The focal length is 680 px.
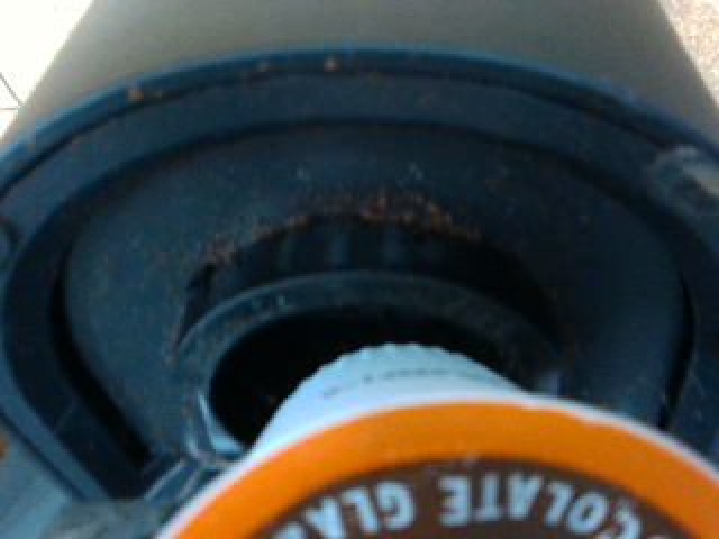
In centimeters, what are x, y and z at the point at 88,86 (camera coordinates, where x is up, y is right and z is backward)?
(1.8, -2.8, -6.9)

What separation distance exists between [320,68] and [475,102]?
15mm

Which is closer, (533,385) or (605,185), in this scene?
(605,185)

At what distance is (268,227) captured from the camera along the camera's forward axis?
9.0 centimetres

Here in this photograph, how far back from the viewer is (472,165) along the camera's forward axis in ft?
0.266

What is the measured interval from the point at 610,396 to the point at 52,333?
0.289 ft

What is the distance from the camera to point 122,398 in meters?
0.120

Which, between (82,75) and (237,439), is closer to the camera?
(82,75)

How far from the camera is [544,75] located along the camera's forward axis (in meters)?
0.064

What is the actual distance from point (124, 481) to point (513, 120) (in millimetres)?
101

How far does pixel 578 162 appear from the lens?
0.233 feet

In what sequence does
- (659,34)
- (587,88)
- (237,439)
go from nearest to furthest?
(587,88), (659,34), (237,439)

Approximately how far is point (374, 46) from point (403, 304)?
0.035 meters

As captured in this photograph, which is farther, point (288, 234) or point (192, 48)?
point (288, 234)

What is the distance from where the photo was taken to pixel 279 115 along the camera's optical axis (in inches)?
2.65

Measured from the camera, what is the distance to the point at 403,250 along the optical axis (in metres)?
0.086

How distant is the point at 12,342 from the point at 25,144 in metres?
0.038

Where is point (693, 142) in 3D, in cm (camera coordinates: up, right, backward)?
(1.2, 3.2, -6.8)

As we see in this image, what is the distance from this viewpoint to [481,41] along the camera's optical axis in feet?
0.210

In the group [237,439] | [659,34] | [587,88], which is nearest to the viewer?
[587,88]

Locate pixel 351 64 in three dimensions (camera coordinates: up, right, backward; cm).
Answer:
(1.9, -0.2, -6.3)

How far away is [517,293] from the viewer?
0.297 ft

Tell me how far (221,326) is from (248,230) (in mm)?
13
